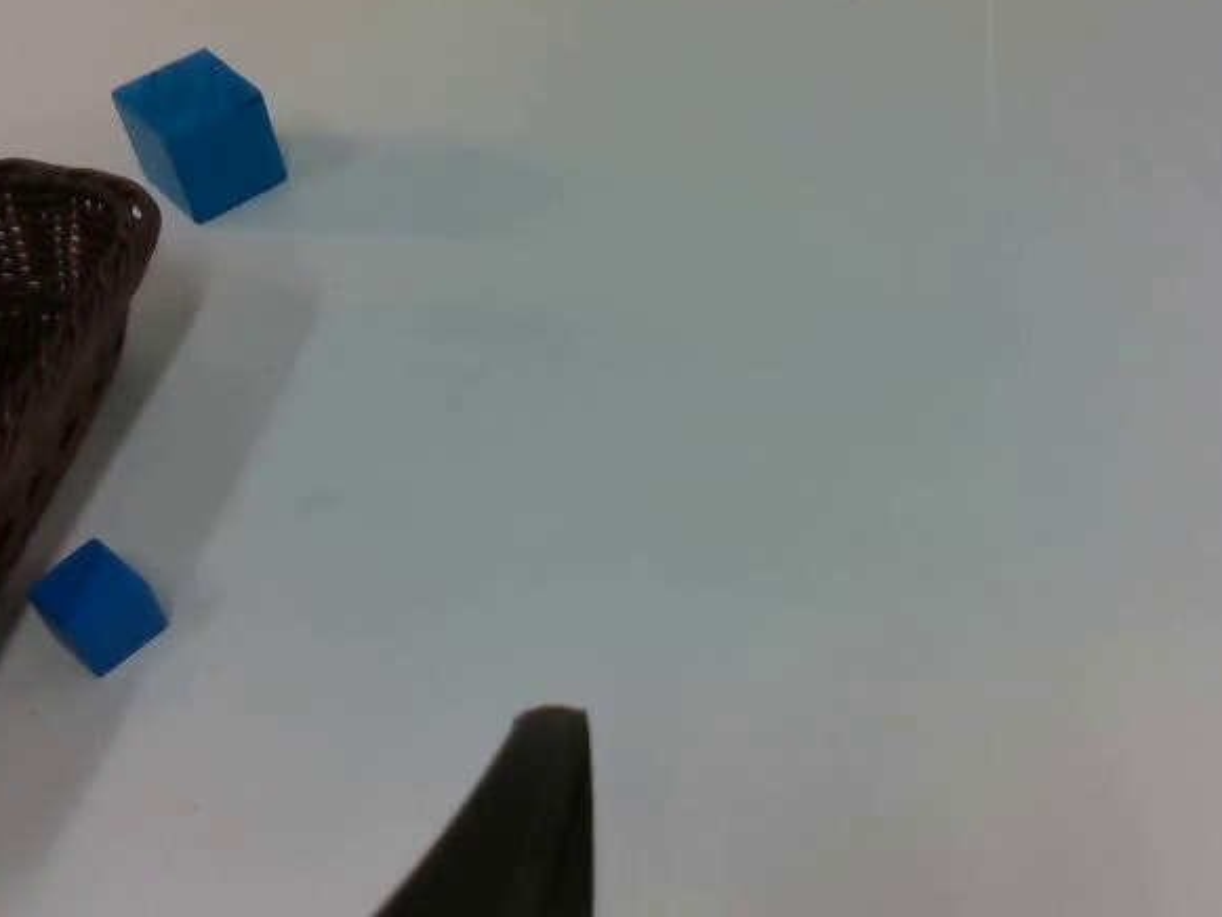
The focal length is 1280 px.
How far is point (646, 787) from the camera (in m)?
0.415
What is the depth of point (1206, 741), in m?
0.424
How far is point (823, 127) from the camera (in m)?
0.645
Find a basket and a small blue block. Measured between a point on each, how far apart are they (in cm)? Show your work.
Basket: pixel (66, 238), depth ≈ 52.1 cm
Small blue block: pixel (196, 118), depth ≈ 57.0 cm
Gap in the image plane ≈ 7.0 cm
Depth gap = 57.0 − 52.1 = 4.9 cm
Straight-line distance = √(gap in the image plane² + depth gap²) = √(7.0² + 4.9²) = 8.5 cm
